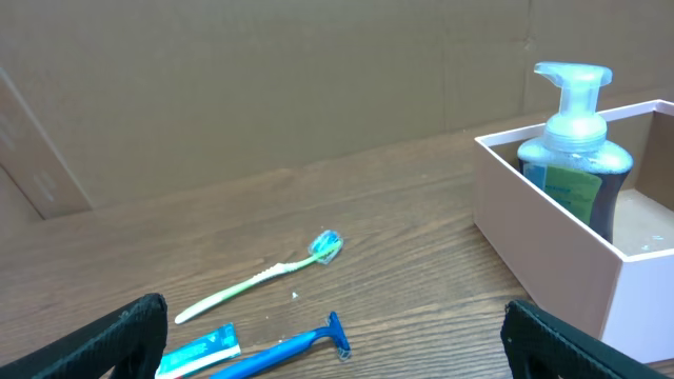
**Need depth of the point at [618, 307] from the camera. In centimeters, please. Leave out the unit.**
18.8

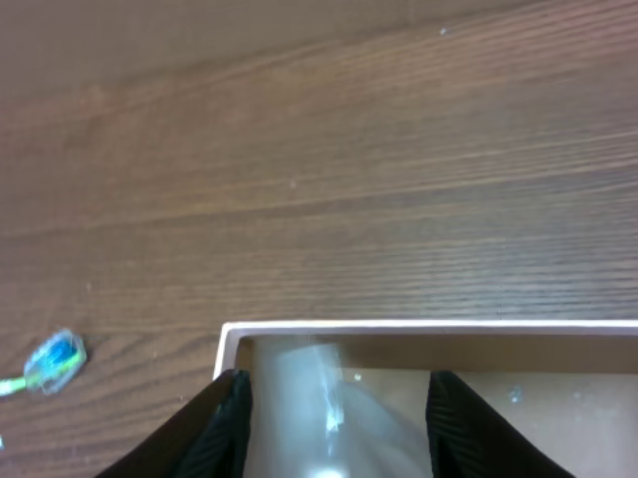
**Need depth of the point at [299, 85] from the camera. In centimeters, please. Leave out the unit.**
36.8

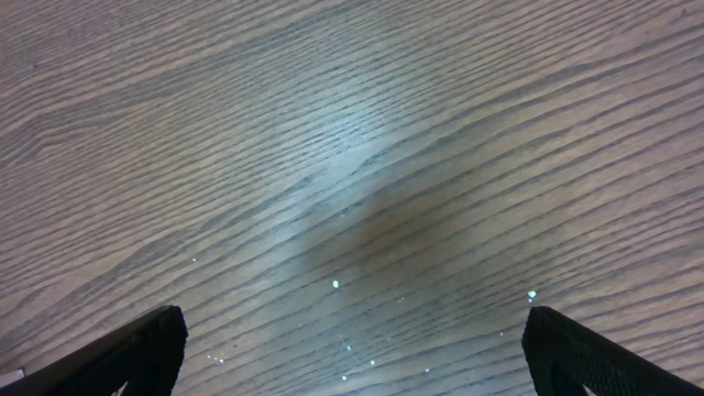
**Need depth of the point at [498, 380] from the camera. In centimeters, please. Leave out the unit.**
21.3

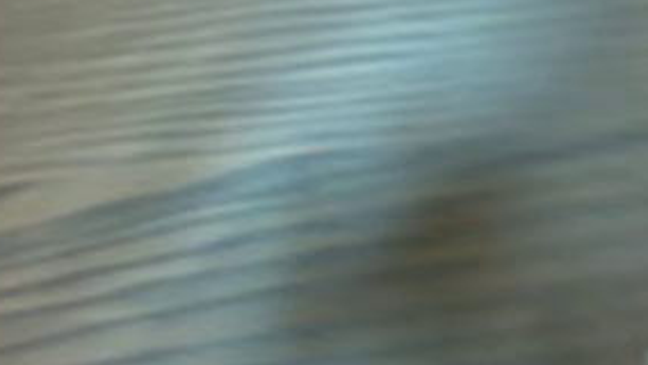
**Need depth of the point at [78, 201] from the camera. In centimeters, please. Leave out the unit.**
22.5

